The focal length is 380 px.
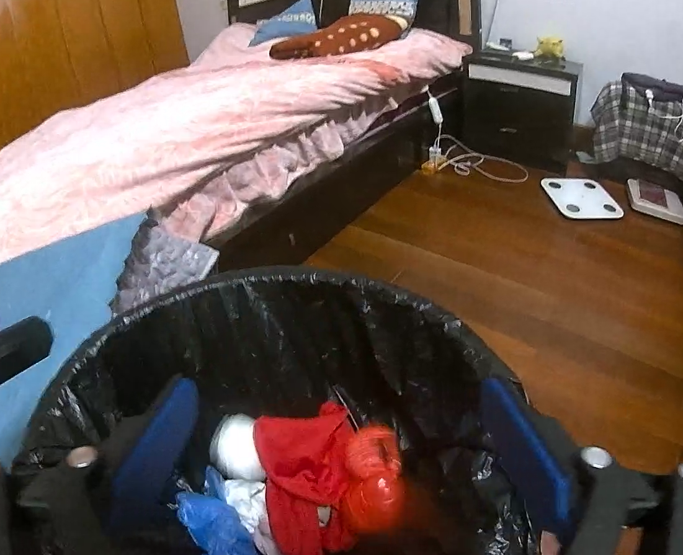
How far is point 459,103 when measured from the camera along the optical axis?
5.075ft

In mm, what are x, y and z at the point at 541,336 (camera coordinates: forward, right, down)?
(834, 489, 144)

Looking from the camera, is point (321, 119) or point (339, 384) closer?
point (339, 384)

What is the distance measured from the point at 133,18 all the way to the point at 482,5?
2850 millimetres

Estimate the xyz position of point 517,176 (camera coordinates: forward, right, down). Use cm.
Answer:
(142.8, 73.1, -42.1)

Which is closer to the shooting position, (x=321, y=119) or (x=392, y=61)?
(x=321, y=119)

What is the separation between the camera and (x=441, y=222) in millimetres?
1238

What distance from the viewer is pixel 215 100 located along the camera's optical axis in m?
0.917

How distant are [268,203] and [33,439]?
845mm

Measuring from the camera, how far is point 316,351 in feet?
1.106

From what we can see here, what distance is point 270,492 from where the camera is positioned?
0.279 metres

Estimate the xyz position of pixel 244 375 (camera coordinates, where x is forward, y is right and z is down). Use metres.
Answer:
(0.332, -0.088, 0.089)

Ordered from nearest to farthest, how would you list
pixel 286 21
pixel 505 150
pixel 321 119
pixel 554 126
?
pixel 321 119 < pixel 554 126 < pixel 505 150 < pixel 286 21

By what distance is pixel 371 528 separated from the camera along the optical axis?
24.8cm

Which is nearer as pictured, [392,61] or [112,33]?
[392,61]

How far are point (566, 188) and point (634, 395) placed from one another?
0.935m

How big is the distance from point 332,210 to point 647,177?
4.507 feet

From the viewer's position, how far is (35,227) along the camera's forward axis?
578 millimetres

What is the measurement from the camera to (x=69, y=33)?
1997 mm

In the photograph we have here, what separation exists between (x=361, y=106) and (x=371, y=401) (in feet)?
3.431

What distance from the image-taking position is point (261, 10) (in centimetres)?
213.7

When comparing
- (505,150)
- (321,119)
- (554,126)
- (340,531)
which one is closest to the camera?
(340,531)

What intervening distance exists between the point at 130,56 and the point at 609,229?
11.892 ft
